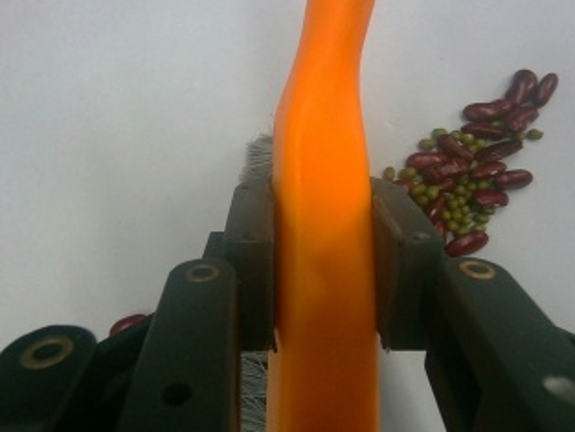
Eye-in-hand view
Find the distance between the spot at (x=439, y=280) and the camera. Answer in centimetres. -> roughly 7.4 centimetres
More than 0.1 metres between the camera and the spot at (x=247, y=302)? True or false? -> false
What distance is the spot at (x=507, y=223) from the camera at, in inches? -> roughly 5.7 inches
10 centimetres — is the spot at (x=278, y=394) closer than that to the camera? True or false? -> true
